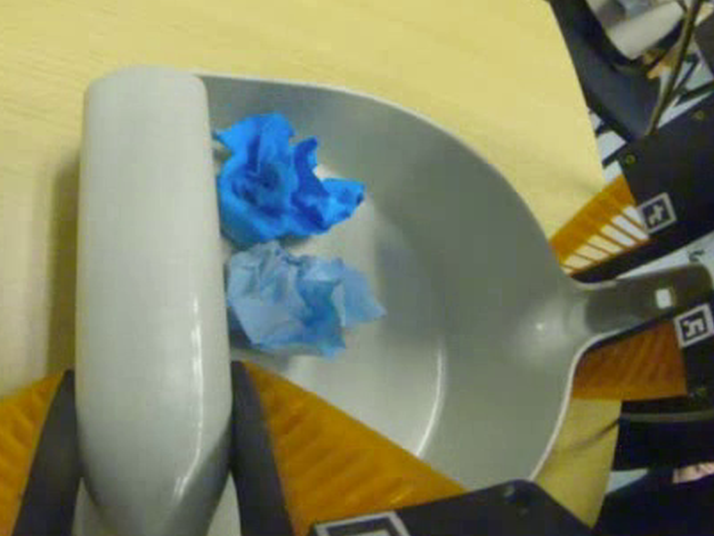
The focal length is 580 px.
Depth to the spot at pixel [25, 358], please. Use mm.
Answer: 155 millimetres
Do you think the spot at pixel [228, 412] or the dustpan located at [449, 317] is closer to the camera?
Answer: the spot at pixel [228, 412]
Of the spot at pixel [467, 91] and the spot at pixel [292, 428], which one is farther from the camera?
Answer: the spot at pixel [467, 91]
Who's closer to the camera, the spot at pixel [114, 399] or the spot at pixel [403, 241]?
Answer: the spot at pixel [114, 399]
